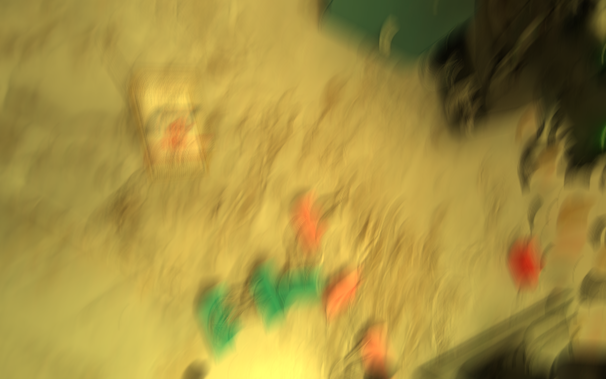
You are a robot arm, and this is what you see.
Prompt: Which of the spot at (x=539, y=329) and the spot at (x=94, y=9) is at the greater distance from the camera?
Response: the spot at (x=539, y=329)

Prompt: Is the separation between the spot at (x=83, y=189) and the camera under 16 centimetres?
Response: no

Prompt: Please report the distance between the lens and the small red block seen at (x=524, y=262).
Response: 55.1 centimetres

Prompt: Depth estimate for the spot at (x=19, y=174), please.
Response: 22.1 centimetres

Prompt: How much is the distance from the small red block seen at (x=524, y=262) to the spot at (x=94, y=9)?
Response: 73.6 centimetres

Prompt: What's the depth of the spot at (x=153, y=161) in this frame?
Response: 25.9 centimetres

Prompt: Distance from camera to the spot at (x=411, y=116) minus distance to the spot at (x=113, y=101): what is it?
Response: 23.1 centimetres

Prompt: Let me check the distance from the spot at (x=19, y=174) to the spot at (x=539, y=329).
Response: 82.9 centimetres

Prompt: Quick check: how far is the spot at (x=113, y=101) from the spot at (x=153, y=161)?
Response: 7.0 centimetres

